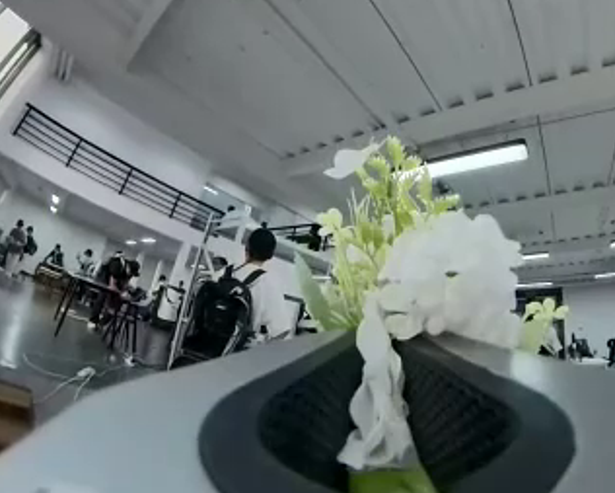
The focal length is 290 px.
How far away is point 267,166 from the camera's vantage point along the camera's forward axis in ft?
10.760

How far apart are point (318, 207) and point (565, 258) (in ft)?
13.579

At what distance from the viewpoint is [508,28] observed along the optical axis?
1168mm

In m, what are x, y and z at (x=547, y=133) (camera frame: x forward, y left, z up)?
(1.872, -2.070, 0.926)

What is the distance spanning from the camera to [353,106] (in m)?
2.251

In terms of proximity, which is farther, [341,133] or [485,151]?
[341,133]

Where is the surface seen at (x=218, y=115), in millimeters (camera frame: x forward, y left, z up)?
(2818, 941, 1277)

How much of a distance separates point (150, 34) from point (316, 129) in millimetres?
1675

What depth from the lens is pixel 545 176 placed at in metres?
2.445

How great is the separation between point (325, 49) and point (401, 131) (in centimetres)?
94.5

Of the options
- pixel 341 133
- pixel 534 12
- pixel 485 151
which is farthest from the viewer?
pixel 341 133

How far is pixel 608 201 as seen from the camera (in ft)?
8.085

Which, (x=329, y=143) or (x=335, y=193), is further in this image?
(x=335, y=193)

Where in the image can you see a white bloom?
(436,277)

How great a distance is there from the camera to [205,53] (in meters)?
2.055

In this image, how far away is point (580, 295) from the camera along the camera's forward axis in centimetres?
390.0

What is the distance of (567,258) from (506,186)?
2.336 m

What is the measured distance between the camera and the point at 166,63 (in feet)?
7.379
